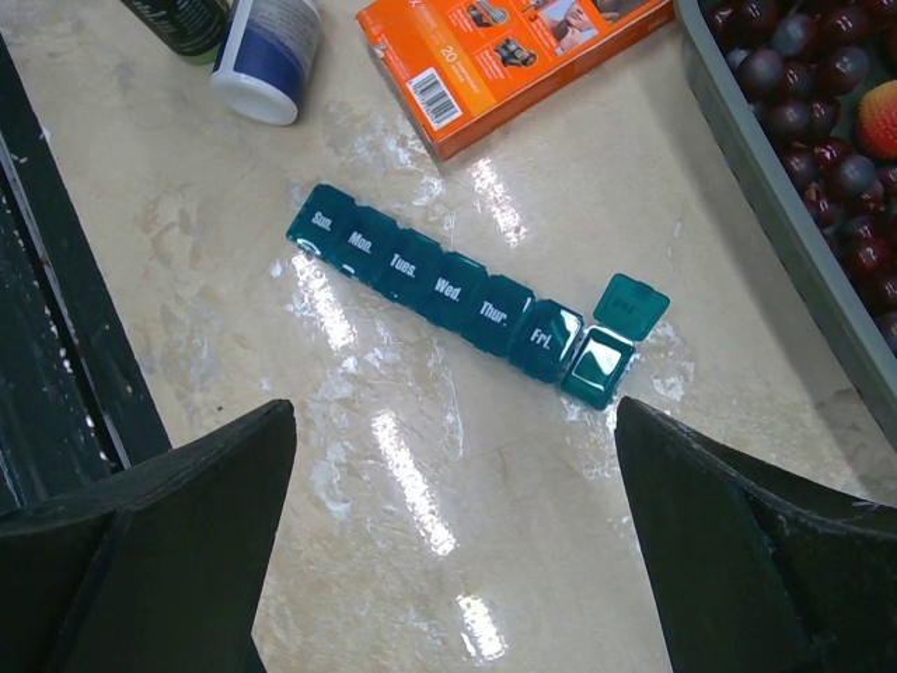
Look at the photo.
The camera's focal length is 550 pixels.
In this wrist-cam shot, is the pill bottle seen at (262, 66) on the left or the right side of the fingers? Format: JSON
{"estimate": "left"}
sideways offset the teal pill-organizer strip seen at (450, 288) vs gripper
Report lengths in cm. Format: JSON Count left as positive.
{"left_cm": 0.4}
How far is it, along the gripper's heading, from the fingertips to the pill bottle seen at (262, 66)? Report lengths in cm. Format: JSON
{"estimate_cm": 23.2}
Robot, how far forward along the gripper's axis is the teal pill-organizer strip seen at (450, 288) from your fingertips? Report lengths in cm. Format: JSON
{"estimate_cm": 13.2}
